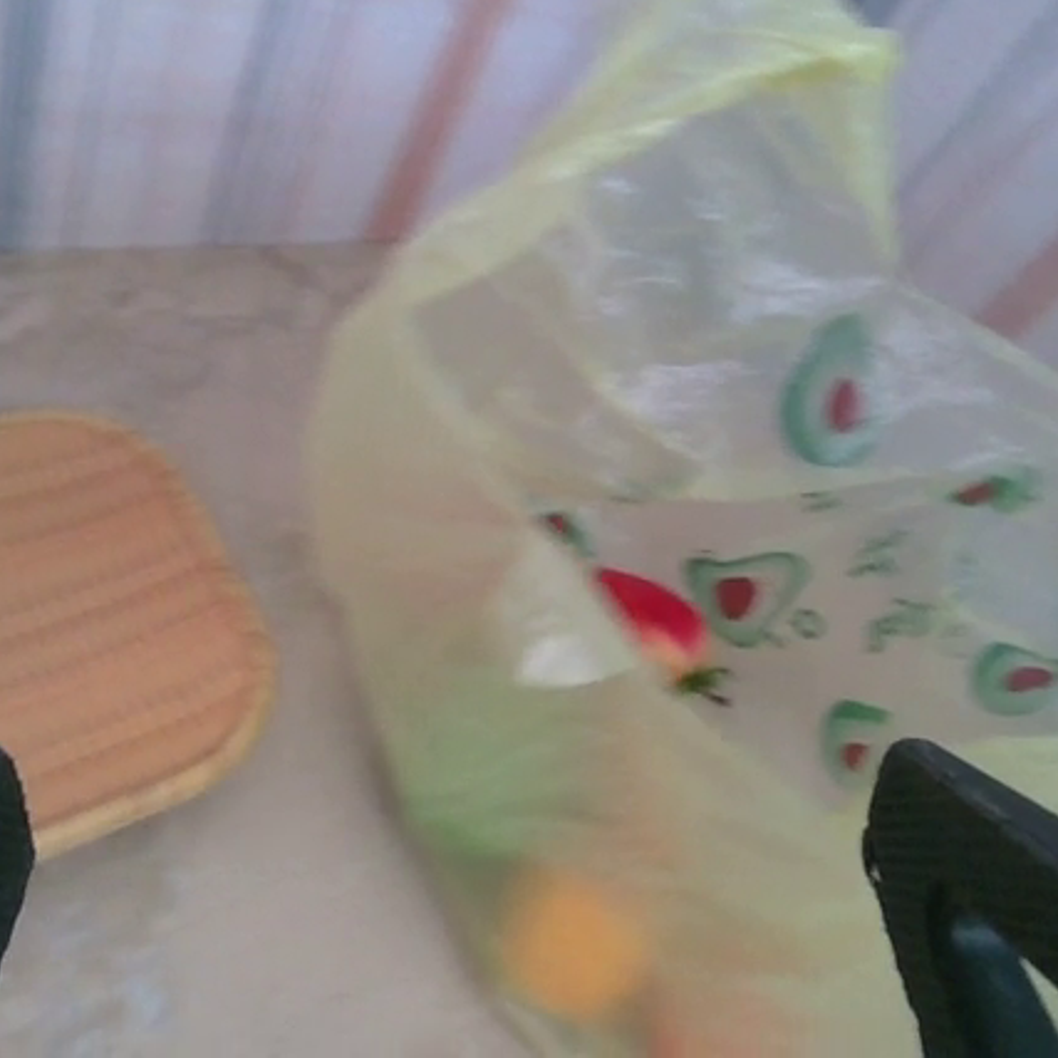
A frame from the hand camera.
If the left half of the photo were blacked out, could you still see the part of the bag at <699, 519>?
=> Yes.
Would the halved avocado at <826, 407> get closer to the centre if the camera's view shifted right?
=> Yes.
